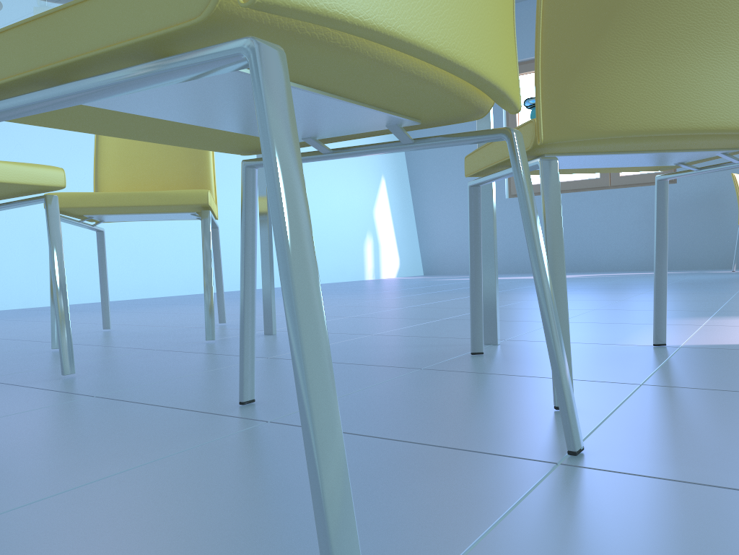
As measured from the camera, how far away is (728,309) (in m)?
1.91

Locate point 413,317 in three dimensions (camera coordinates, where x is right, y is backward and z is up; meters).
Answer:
(0.14, -2.04, -0.13)

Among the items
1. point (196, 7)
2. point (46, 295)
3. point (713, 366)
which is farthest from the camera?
point (46, 295)

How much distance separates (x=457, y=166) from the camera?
20.8 ft

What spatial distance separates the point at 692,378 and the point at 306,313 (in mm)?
799

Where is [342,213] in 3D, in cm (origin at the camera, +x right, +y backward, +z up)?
(-23, -554, 55)

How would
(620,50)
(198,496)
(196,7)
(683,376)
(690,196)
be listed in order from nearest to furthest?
(196,7) → (198,496) → (620,50) → (683,376) → (690,196)

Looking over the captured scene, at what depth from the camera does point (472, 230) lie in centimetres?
120

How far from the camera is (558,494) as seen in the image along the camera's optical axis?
51 cm

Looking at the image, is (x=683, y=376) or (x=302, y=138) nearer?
(x=302, y=138)

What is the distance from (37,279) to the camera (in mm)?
3423

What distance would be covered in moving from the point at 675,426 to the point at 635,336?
763 millimetres

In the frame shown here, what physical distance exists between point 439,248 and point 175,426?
5.80 metres

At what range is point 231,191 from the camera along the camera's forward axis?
14.8ft

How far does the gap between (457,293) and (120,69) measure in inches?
116

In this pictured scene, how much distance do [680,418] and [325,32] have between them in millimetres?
579

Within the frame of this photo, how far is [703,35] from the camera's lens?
2.63 ft

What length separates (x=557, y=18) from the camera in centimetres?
80

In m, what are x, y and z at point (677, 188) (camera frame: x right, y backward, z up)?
(2.53, -5.26, 0.73)

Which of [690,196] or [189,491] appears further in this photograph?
[690,196]

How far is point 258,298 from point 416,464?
298 centimetres

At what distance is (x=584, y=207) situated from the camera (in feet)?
18.6

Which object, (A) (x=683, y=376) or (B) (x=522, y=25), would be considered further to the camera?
(B) (x=522, y=25)
